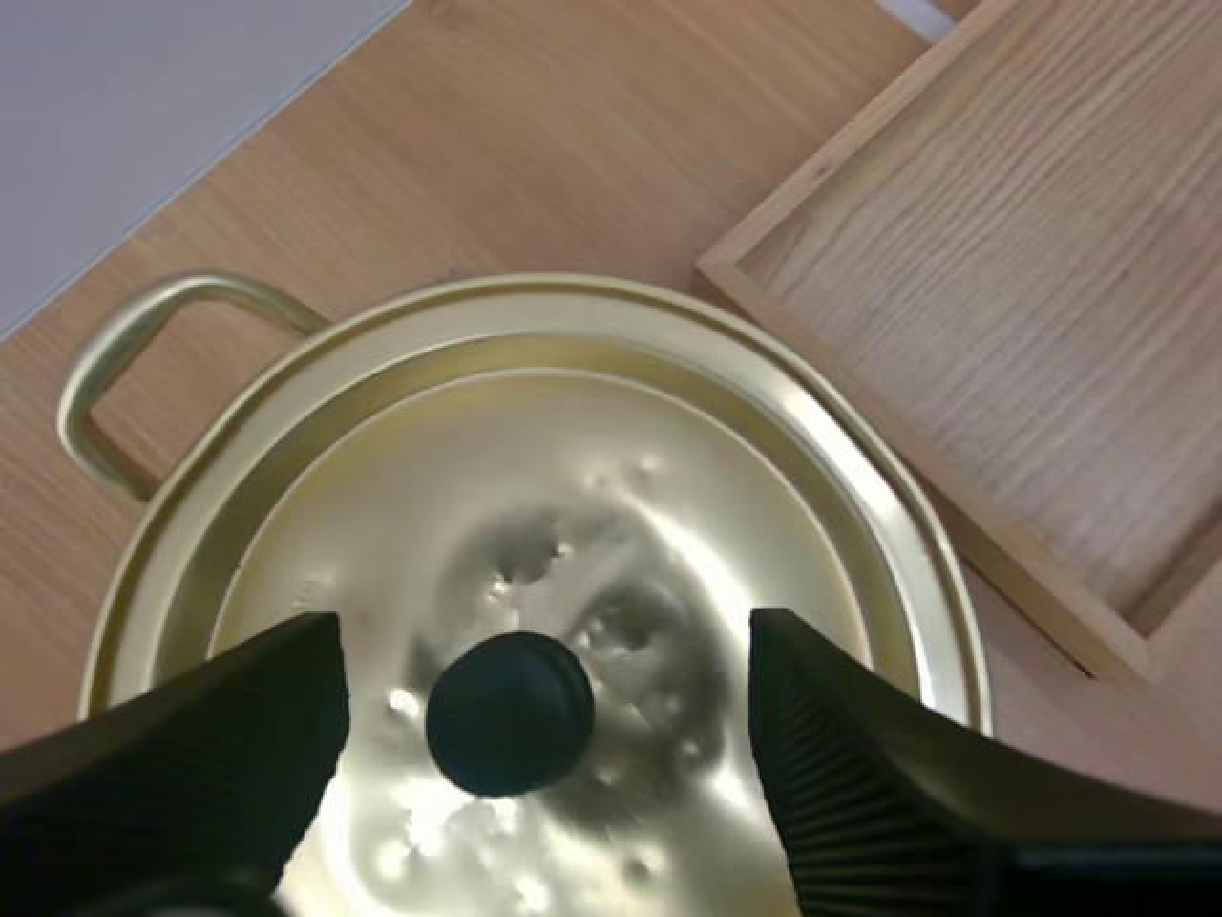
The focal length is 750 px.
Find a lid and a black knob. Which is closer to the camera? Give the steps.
Lid: pixel (631, 480), depth ≈ 15.1 cm
Black knob: pixel (510, 713), depth ≈ 11.5 cm
Depths: 11.5 < 15.1
Closer to the camera: black knob
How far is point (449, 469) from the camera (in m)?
0.153
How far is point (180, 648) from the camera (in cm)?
14.6
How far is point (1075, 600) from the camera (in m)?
0.188
